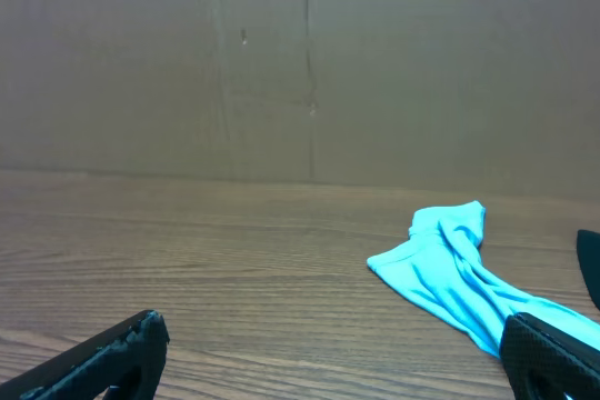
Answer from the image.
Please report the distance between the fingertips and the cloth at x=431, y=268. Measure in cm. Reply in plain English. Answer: The cloth at x=431, y=268 lies roughly 31.3cm from the fingertips.
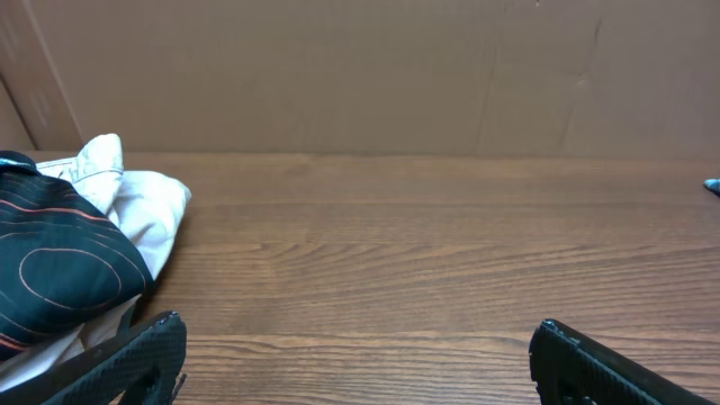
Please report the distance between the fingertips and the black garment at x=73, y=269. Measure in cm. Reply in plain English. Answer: The black garment at x=73, y=269 lies roughly 19.9cm from the fingertips.
